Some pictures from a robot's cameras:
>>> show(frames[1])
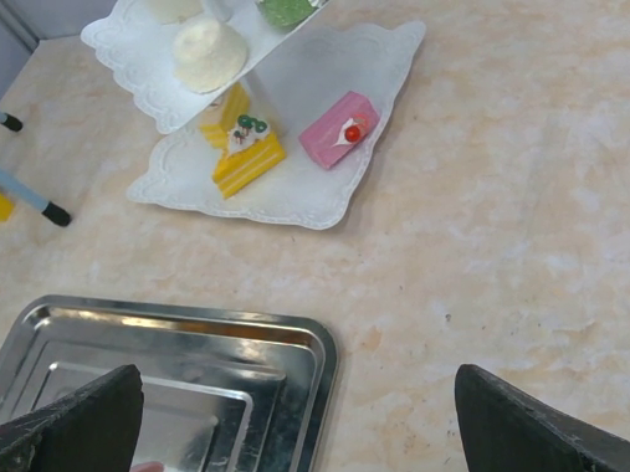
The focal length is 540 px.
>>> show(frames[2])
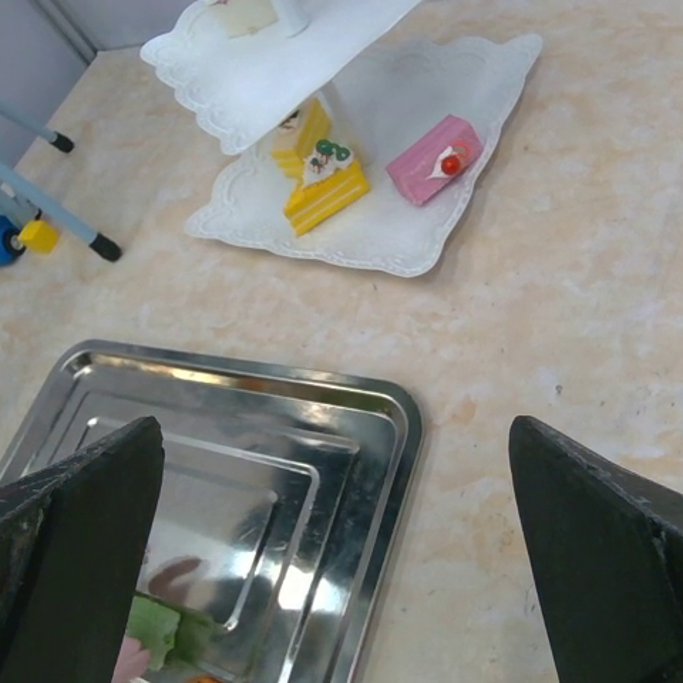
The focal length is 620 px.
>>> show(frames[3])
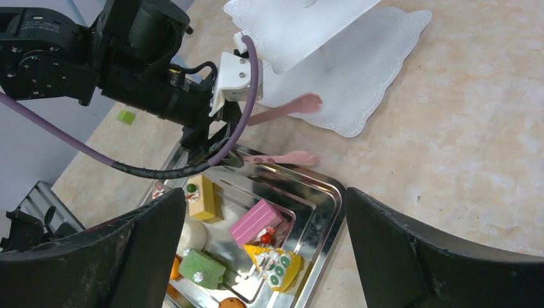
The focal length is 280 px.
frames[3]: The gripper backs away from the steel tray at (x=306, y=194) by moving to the left.
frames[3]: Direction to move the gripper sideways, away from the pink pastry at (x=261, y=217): right.
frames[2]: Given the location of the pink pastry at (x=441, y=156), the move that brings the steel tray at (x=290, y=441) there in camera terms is 10.7 cm right, 20.3 cm up and 3.2 cm forward.
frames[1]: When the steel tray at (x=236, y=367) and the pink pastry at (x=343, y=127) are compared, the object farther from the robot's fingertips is the pink pastry.
